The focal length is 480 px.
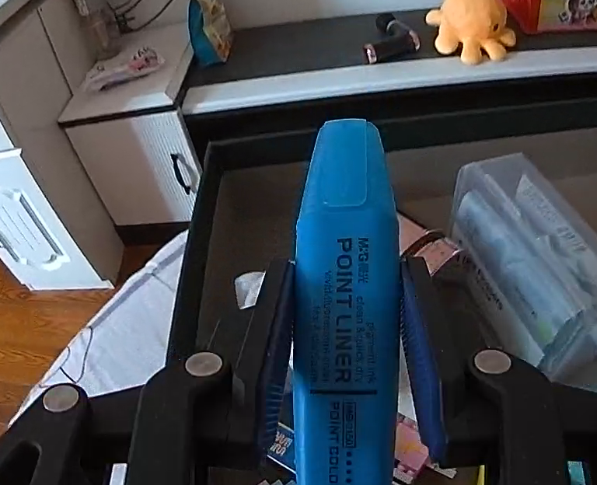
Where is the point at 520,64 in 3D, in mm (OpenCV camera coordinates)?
(464, -359, 870)

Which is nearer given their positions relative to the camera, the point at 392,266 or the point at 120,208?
the point at 392,266

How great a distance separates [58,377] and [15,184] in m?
0.847

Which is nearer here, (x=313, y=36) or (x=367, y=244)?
(x=367, y=244)

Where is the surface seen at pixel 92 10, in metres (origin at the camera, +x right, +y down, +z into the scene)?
(-0.527, -0.543, 1.002)

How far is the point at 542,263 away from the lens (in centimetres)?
16.0

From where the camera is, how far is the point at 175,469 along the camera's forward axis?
2.42 inches

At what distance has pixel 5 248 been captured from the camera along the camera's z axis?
1.061 meters

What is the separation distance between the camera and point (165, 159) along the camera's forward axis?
102.7 centimetres

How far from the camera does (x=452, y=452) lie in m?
0.069

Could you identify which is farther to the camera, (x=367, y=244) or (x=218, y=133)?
(x=218, y=133)

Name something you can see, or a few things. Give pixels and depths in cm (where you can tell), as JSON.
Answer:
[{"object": "blue highlighter", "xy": [344, 322], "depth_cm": 10.4}, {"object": "clear box", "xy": [532, 251]}, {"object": "dark glass table", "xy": [197, 228]}]

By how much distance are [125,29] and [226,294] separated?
1.168 m

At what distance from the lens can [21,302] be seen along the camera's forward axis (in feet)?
3.887

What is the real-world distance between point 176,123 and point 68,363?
0.799 meters

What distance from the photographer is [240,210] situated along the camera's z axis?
25.1 centimetres

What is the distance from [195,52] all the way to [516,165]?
1.003m

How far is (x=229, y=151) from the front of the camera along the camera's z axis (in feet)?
0.761
